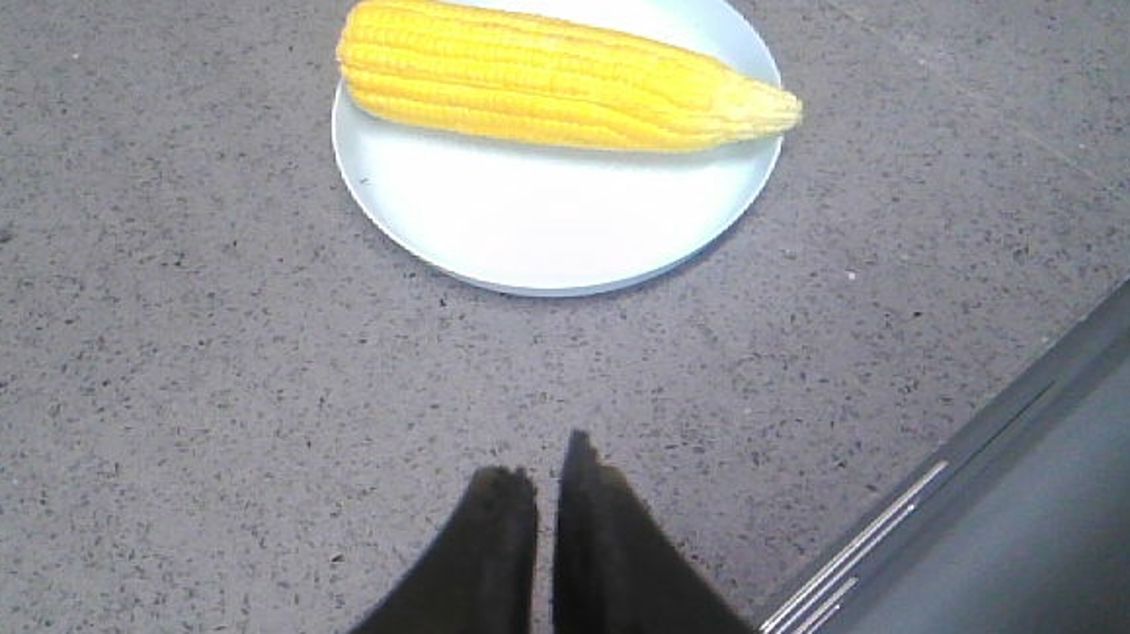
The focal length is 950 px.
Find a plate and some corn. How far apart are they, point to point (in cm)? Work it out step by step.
Plate: pixel (533, 221), depth ≈ 37.7 cm
Corn: pixel (424, 61), depth ≈ 36.9 cm
Offset across the image ≈ 7.4 cm
Depth offset = 37.7 − 36.9 = 0.8 cm
Total distance = √(offset across the image² + depth offset²) = √(7.4² + 0.8²) = 7.4 cm
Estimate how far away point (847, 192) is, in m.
0.384
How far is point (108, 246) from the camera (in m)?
0.386
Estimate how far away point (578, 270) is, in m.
0.364
